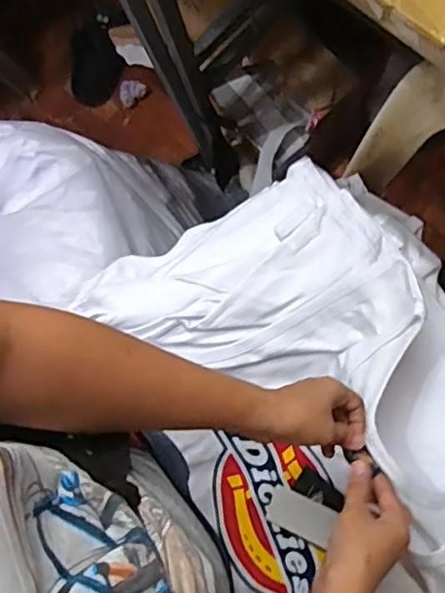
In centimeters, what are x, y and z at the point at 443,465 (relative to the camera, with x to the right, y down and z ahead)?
(22.2, 16.8, 58.7)

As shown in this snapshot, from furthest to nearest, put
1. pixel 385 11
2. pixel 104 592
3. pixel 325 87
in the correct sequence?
pixel 325 87, pixel 385 11, pixel 104 592

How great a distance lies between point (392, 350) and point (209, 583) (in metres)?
0.260

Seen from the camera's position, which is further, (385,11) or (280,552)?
(280,552)

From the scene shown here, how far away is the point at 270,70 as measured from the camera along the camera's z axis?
46.13 inches

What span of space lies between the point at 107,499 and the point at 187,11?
110.7cm

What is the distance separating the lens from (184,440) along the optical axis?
68.3cm

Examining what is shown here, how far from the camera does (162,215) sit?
3.551ft

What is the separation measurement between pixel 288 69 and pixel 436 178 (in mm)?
419

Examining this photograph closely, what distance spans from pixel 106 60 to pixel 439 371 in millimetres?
1082

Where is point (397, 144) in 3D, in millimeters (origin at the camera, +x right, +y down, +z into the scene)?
(188, -163, 624)

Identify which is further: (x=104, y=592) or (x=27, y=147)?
(x=27, y=147)

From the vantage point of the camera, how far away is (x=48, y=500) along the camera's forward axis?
0.314 metres

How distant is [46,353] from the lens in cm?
36.1

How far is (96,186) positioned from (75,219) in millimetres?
54

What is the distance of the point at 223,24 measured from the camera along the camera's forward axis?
1.031m

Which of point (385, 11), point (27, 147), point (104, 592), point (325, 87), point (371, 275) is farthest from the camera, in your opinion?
point (325, 87)

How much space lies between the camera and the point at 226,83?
47.46 inches

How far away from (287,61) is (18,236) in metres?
0.596

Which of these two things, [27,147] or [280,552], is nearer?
[280,552]

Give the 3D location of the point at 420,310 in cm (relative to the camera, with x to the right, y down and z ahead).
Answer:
(17.8, 1.2, 52.6)

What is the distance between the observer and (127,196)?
39.06 inches

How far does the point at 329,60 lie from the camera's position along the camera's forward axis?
1.113 metres
